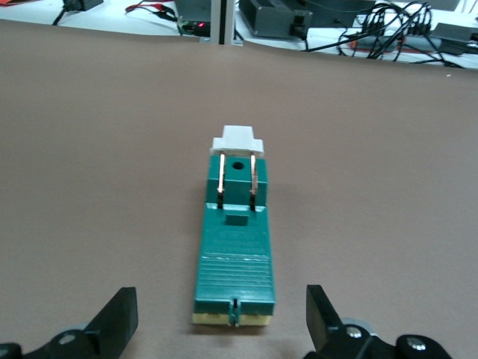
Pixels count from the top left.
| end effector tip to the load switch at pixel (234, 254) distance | 2.3 centimetres |
